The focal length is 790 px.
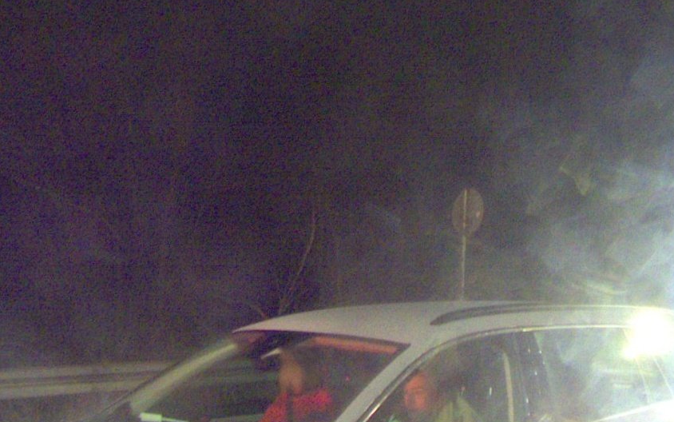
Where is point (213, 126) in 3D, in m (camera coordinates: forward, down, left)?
(18.82, -1.85, 2.89)

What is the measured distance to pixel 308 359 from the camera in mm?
3422

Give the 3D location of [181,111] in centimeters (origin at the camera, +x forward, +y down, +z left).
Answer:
(1704, -199, 327)

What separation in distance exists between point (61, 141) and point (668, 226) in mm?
18555

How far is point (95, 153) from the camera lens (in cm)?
1821

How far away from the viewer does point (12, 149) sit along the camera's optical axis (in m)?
17.8

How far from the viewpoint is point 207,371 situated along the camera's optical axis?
3389 mm

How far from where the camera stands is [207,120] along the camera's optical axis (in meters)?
17.1

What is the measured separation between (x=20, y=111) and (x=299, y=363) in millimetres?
15173

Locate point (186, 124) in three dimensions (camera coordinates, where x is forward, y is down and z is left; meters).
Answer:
(17.11, -1.74, 3.19)

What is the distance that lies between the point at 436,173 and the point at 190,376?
21.0 metres

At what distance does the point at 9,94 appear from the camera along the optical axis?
48.1ft

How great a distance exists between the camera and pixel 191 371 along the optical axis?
3.47 metres

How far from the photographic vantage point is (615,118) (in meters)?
26.3

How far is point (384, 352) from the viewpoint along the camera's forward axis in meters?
2.92
